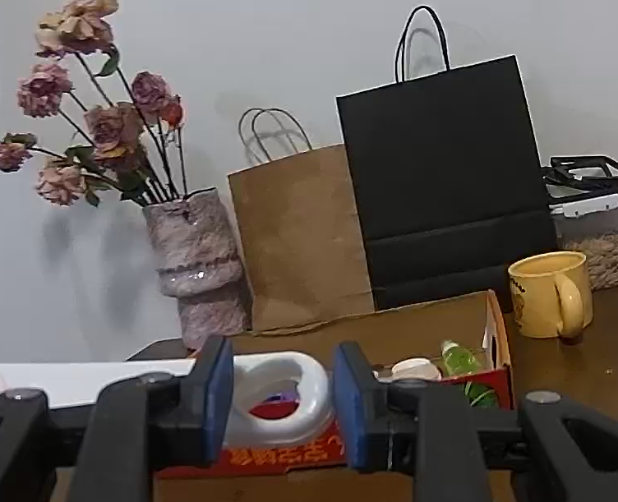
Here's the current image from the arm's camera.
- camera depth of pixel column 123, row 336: 114 cm
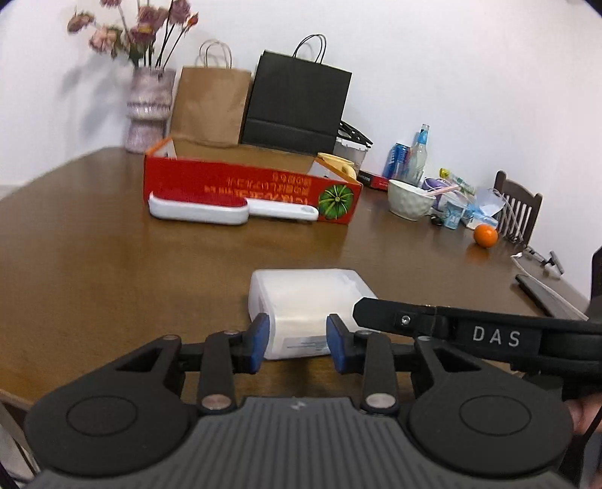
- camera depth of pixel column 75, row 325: 15 cm
